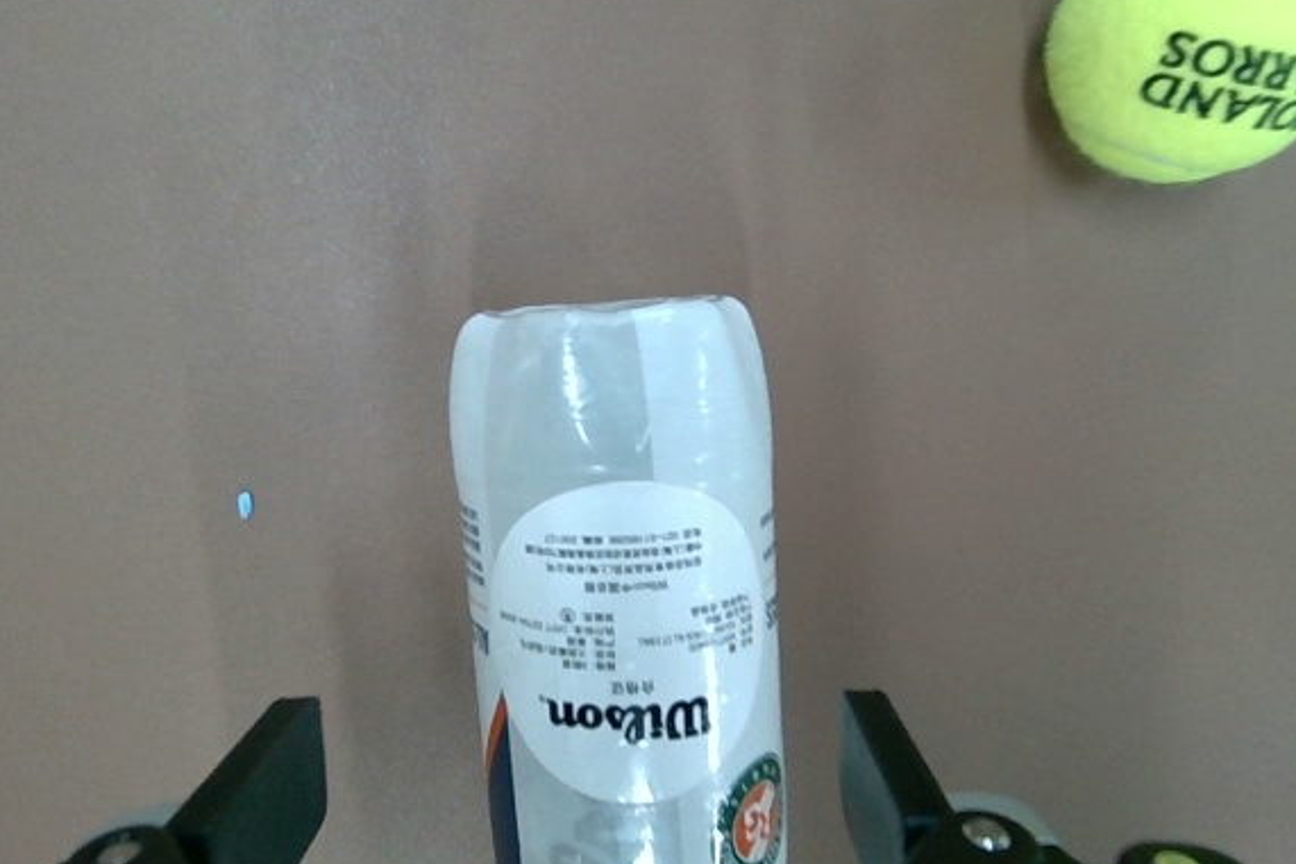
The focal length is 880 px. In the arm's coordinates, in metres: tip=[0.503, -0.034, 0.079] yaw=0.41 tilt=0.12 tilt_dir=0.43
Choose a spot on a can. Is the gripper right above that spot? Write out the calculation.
Can: pixel (625, 633)
Spot straight below the gripper: (577, 671)
Offset right in the picture ~ 0.010 m
Offset up in the picture ~ 0.009 m
Picture right, in the arm's axes = (cos(yaw), sin(yaw)) = (cos(0.41), sin(0.41)) = (0.917, 0.399)
Picture up, in the arm's axes = (-sin(yaw), cos(yaw)) = (-0.399, 0.917)
Move = offset right * picture right + offset up * picture up = 0.010 * (0.917, 0.399) + 0.009 * (-0.399, 0.917) = (0.006, 0.012) m
New position = tip + move = (0.503, -0.034) + (0.006, 0.012) = (0.509, -0.022) m
Distance to move = sqrt(0.006**2 + 0.012**2) = 0.013 m
Lined up (within 0.02 m)? 0.013 < 0.02, so yes
